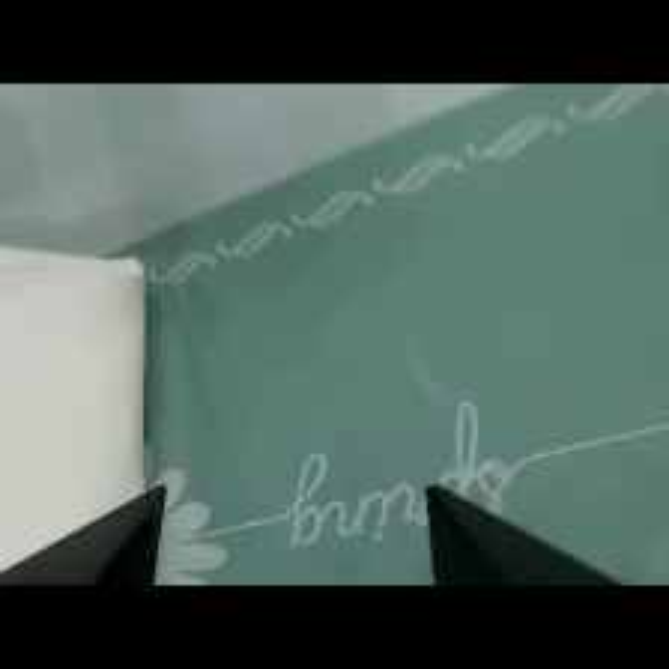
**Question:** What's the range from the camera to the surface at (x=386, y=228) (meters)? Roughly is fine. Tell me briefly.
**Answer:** Relative to the camera, the surface at (x=386, y=228) sits at a depth of 0.27 m.

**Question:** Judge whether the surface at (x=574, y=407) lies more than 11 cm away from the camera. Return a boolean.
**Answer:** true

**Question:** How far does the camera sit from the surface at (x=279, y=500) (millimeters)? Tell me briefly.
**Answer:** From the viewpoint of this photo, the surface at (x=279, y=500) is 306 mm away.

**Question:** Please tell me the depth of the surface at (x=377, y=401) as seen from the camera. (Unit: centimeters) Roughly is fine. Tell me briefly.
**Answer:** The surface at (x=377, y=401) appears at a camera distance of 28 cm.

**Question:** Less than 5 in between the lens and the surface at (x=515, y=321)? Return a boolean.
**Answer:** false

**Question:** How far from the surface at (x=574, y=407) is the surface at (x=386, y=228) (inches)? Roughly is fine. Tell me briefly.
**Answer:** The distance from the surface at (x=386, y=228) to the surface at (x=574, y=407) is 4 in.

